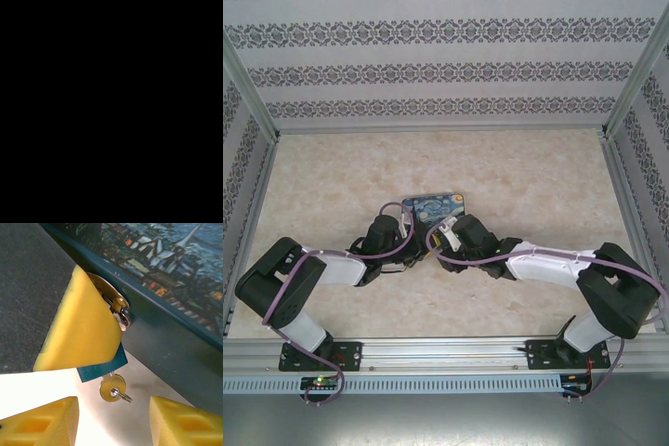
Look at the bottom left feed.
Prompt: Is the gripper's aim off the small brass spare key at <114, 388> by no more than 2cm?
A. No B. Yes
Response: B

